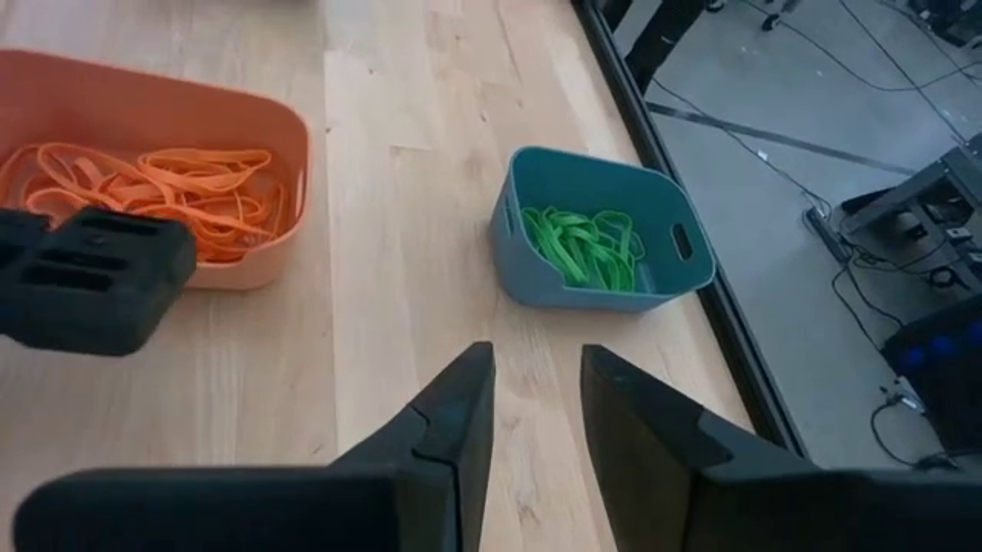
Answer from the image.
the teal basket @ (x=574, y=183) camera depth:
14.9 in
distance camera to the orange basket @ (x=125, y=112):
10.4 in
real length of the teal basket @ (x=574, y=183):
6.2 in
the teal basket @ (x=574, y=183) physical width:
4.4 in
